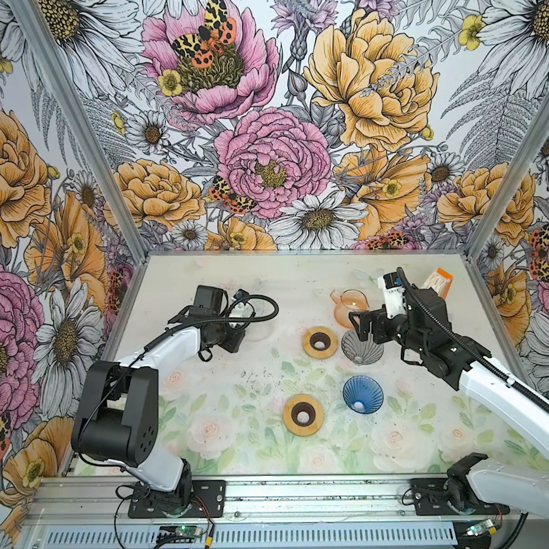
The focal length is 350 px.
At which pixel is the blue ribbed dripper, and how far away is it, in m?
(363, 395), 0.883 m
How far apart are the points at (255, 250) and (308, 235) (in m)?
0.20
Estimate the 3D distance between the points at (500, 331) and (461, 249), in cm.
33.8
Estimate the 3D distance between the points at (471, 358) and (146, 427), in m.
0.50
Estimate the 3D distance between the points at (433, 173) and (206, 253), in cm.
80.8
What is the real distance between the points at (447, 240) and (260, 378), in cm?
83.1
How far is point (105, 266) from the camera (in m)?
1.05
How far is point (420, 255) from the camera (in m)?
1.24
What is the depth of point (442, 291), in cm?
100.9
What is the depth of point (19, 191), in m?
0.71
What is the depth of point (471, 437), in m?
0.84
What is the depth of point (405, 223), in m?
1.19
